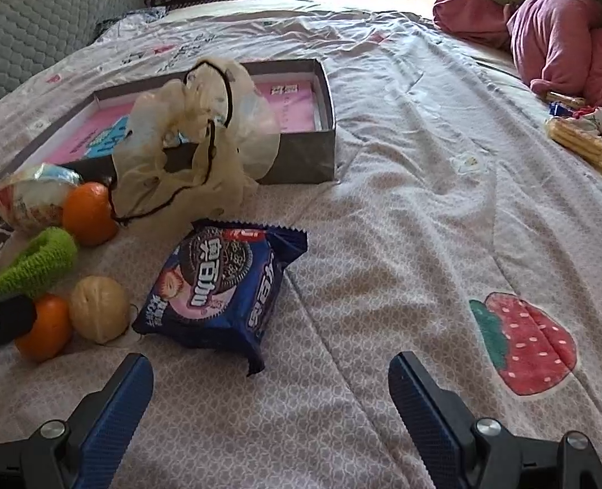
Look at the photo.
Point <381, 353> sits 0.14 m from the camera.
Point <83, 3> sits 0.93 m from the camera.
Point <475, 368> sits 0.13 m from the camera.
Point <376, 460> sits 0.11 m from the camera.
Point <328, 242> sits 0.19 m from the camera.
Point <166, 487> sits 0.10 m from the camera.
